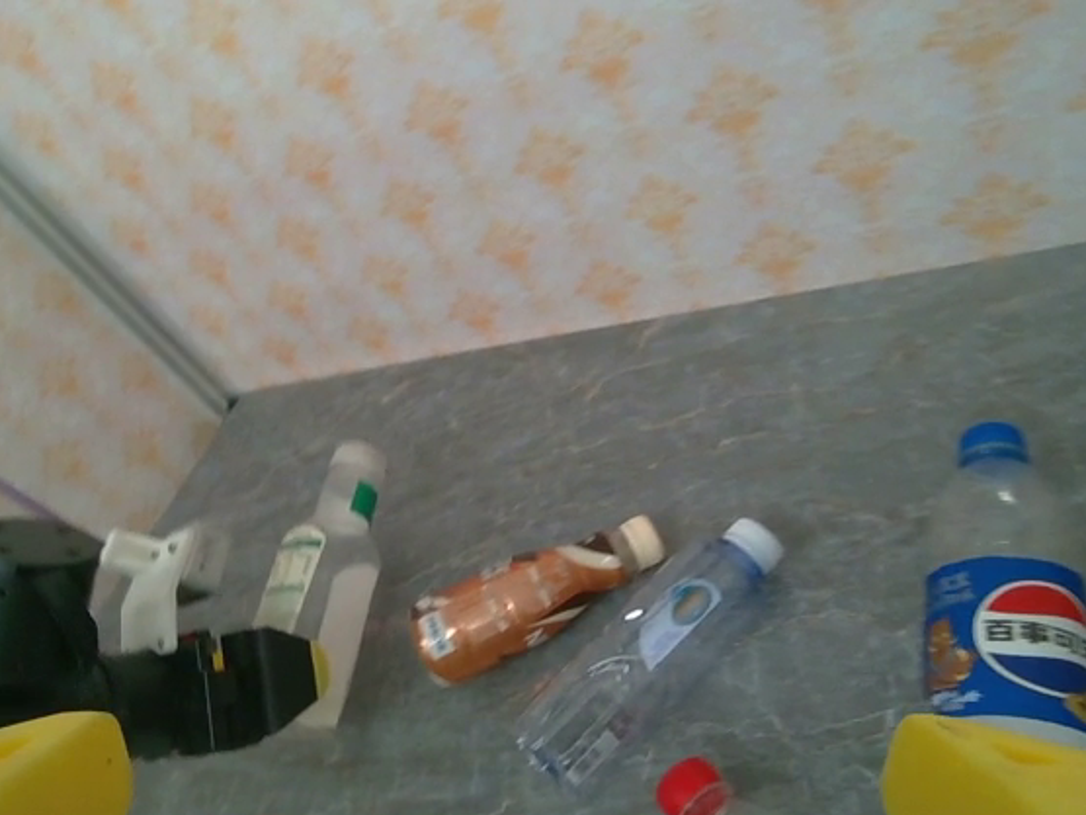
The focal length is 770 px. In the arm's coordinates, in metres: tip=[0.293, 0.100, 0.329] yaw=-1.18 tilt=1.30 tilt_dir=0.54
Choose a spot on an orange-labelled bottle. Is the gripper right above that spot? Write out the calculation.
Orange-labelled bottle: at (506, 608)
Spot straight below the gripper: below the image
Error right in the image ≈ -0.134 m
Error up in the image ≈ 0.231 m
Image right, in the arm's axes = (cos(yaw), sin(yaw)) = (cos(-1.18), sin(-1.18)) = (0.381, -0.925)
Image up, in the arm's axes = (-sin(yaw), cos(yaw)) = (0.925, 0.381)
Move = error right × image right + error up × image up = -0.134 × (0.381, -0.925) + 0.231 × (0.925, 0.381) = (0.163, 0.212) m
Goal = tip + move = (0.293, 0.100) + (0.163, 0.212) = (0.456, 0.312) m
Distance to move = √(0.163² + 0.212²) = 0.267 m
Lined up (within 0.02 m)? 0.267 ≥ 0.02, so no
